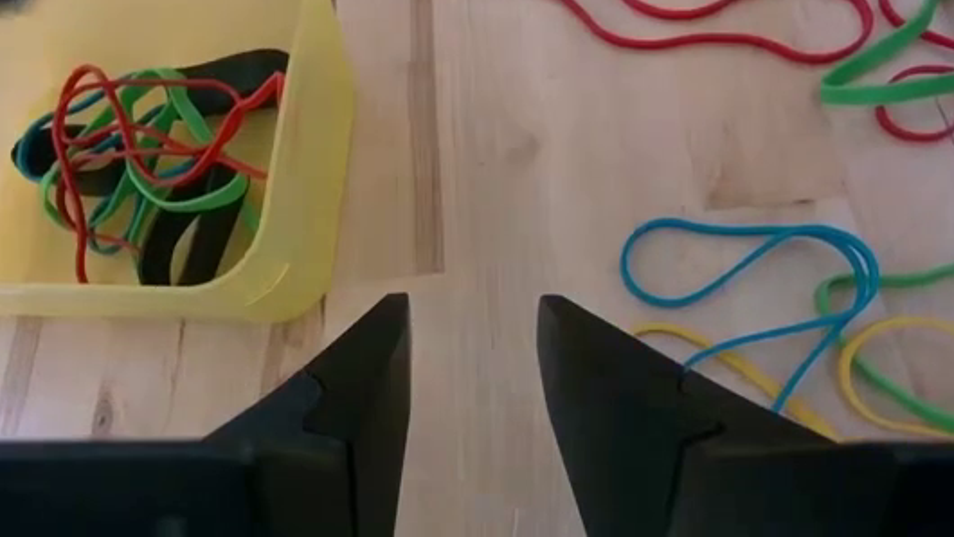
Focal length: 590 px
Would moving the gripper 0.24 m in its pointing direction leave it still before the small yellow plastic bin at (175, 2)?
no
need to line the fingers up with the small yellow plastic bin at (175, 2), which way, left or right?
Left for the small yellow plastic bin at (175, 2).
